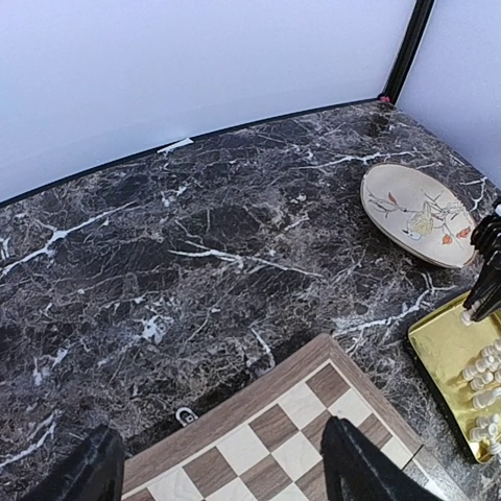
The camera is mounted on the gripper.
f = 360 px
> What's the along-axis gap between the gripper tips and the gold tray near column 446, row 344 in inches? Leave out the unit.
8.0
> Do I correct left or right to get aligned with the gold tray?
right
